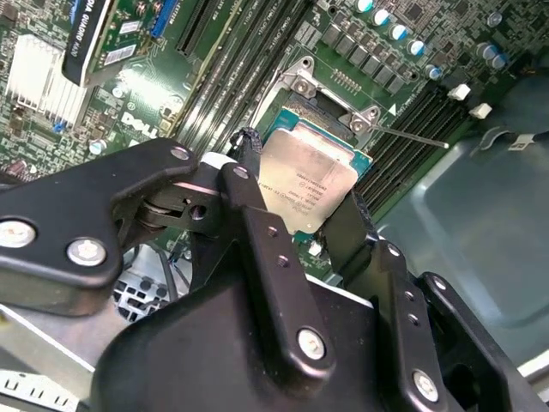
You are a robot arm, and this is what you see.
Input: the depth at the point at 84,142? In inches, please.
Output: It's about 9.6 inches away.
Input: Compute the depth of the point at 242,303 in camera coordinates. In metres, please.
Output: Depth: 0.073 metres.
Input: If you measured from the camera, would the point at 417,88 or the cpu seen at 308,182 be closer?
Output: The cpu seen at 308,182 is closer.
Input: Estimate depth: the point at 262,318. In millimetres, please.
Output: It's roughly 68 millimetres from the lens.
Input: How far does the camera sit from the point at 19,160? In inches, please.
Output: It's 9.9 inches away.
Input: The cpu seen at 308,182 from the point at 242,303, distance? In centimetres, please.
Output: Around 8.5 centimetres, point to point.
